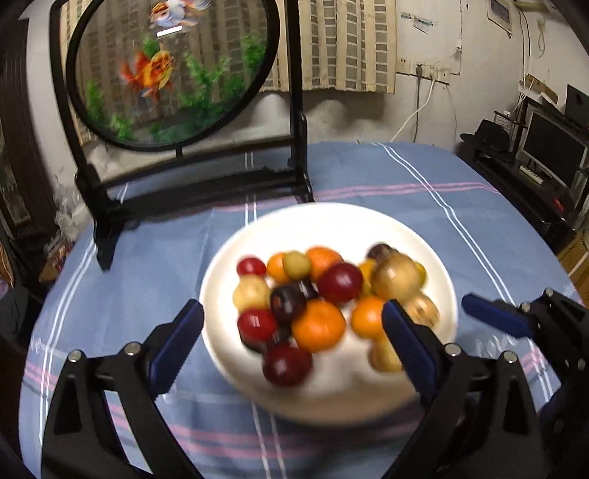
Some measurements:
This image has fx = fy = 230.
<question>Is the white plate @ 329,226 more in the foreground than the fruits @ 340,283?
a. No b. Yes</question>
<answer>a</answer>
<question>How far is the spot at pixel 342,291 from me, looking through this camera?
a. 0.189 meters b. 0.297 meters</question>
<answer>a</answer>
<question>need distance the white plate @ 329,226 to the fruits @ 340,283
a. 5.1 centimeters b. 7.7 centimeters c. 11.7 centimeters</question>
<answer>c</answer>
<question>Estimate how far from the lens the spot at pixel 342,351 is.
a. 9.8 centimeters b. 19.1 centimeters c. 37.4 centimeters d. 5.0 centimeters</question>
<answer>b</answer>
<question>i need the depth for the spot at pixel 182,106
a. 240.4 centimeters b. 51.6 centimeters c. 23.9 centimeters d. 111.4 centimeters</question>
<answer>c</answer>
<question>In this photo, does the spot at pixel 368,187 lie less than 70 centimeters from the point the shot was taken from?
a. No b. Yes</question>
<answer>b</answer>
